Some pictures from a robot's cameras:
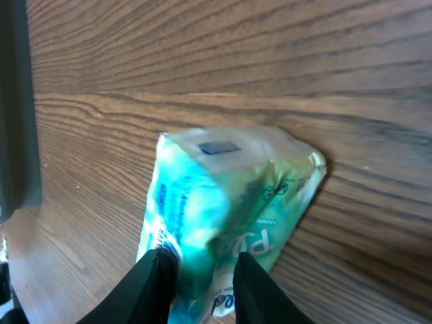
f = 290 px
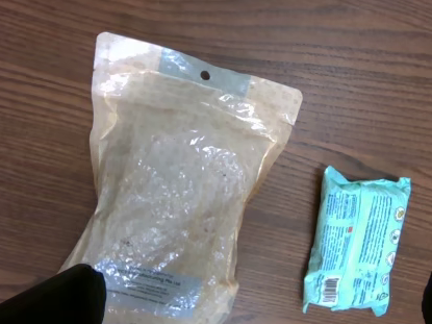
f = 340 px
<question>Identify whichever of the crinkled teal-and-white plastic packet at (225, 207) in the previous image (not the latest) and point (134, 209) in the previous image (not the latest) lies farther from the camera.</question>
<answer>Point (134, 209) in the previous image (not the latest).</answer>
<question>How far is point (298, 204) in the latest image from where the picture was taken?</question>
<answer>29.2 cm.</answer>
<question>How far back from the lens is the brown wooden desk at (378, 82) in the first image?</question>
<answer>8.6 cm.</answer>
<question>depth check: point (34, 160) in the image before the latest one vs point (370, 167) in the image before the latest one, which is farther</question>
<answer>Point (34, 160) in the image before the latest one.</answer>
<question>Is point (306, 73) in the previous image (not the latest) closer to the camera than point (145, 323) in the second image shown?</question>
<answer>Yes.</answer>
